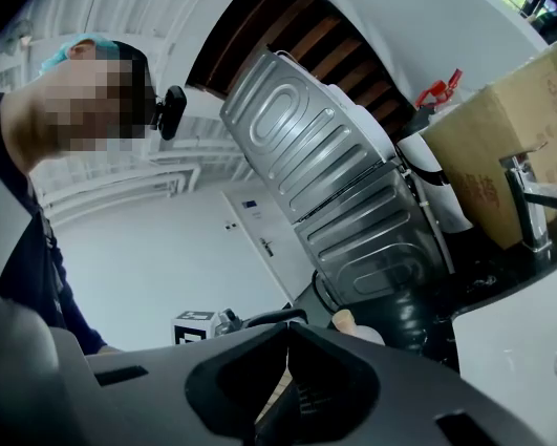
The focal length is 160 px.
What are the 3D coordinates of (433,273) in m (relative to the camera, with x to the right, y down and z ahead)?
(0.565, 0.169, 0.408)

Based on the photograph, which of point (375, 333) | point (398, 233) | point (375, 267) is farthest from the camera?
point (375, 267)

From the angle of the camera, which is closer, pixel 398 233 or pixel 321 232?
pixel 398 233

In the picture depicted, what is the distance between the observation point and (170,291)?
143.4 centimetres

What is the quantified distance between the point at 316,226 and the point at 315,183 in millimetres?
182

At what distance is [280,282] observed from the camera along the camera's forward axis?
2283mm

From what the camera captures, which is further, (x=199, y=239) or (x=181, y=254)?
(x=199, y=239)

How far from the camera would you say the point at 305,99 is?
55.5 centimetres

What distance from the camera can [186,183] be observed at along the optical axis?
2.033 m

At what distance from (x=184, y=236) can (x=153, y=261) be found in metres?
0.470

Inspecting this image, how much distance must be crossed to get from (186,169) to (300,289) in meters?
2.388

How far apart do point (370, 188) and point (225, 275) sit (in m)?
1.867

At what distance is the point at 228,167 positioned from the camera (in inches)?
103.87

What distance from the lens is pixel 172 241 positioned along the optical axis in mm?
1712

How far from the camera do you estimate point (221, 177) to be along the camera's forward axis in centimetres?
266.5

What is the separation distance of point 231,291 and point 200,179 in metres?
1.743

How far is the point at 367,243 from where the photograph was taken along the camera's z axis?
0.553 m

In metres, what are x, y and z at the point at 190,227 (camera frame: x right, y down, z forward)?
(-1.139, 0.036, 1.934)

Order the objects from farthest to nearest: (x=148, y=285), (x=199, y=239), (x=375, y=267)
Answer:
(x=199, y=239) → (x=148, y=285) → (x=375, y=267)

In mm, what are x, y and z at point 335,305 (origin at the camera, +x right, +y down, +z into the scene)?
(556, 813, 1373)

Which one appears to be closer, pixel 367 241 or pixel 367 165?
pixel 367 165

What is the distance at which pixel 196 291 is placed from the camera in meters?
1.590

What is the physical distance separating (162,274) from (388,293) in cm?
198.4
